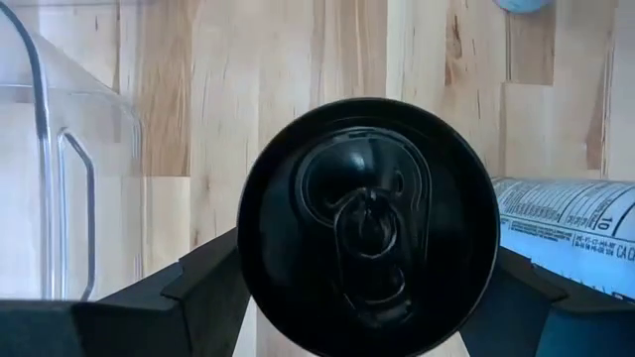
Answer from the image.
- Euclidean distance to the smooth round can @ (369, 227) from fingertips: 2.7 centimetres
